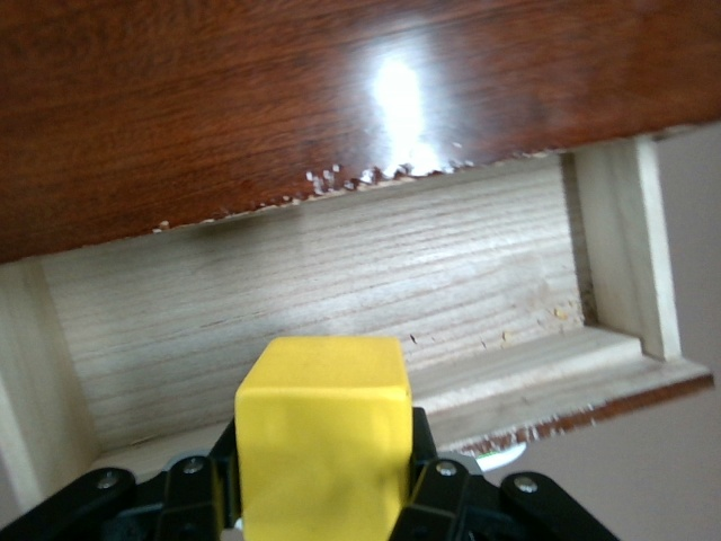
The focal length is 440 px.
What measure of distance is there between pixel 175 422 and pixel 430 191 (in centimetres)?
19.3

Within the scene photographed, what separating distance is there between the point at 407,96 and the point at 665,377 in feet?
0.597

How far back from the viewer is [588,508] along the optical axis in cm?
31.3

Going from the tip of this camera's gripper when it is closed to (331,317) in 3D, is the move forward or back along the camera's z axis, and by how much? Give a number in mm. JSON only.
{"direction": "forward", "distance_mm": 83}

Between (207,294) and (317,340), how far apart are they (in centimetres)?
10.2

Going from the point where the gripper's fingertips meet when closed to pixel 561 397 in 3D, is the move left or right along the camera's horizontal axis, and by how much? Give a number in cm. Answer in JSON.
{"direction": "right", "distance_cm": 10.6}

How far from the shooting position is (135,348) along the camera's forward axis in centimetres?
23.4

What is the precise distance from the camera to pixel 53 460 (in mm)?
200

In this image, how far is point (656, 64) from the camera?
0.546 ft

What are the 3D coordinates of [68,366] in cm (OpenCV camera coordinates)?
(-15.5, 5.0, 22.7)

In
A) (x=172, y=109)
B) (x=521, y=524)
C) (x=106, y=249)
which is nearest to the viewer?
(x=521, y=524)

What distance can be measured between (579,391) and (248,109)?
194mm

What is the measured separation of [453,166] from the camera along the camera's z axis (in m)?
0.158

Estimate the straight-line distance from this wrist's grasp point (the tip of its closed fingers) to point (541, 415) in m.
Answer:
0.100

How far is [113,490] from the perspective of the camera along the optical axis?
103 mm

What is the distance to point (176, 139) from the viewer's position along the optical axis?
5.77 inches

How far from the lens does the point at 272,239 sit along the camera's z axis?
0.239 m

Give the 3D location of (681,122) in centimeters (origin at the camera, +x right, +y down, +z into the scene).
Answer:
(12.5, -5.9, 17.0)

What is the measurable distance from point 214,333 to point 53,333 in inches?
3.11

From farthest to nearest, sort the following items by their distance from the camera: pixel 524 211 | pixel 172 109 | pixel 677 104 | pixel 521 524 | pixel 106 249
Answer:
pixel 524 211 → pixel 106 249 → pixel 677 104 → pixel 172 109 → pixel 521 524

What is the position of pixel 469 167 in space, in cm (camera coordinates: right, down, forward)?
(3.9, -3.8, 15.9)

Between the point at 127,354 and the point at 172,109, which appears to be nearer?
the point at 172,109

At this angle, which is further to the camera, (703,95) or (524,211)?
(524,211)

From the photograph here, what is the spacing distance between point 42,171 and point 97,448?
0.162 metres

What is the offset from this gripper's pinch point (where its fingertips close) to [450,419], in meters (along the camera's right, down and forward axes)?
(0.052, 0.011, 0.044)

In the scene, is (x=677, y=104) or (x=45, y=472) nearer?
(x=677, y=104)

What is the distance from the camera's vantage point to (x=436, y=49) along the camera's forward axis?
6.09 inches
